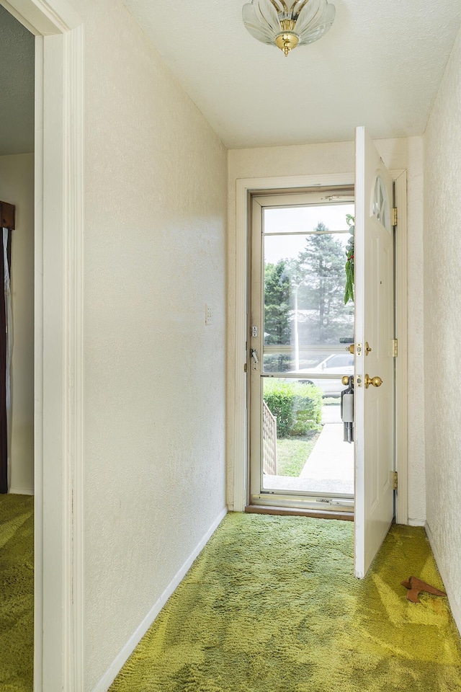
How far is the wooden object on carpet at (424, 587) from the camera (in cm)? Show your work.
Edges: (408, 577), (445, 596)
Physical size ≈ 17.9 cm
Size in pixels = √((445 − 408)² + (596 − 577)²) = 42 px
Focal length ≈ 510 px
Depth = focal length × physical size / size in pixels = 510 × 17.9 / 42 = 217.4 cm
